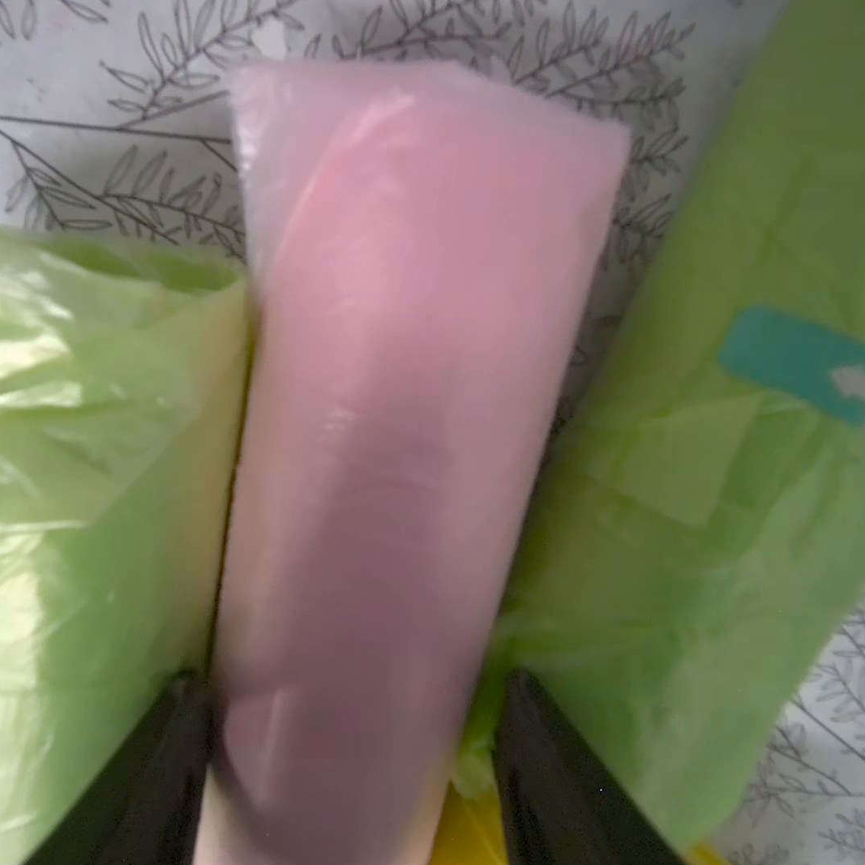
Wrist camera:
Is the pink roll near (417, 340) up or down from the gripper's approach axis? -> up
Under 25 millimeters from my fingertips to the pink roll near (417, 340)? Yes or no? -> no
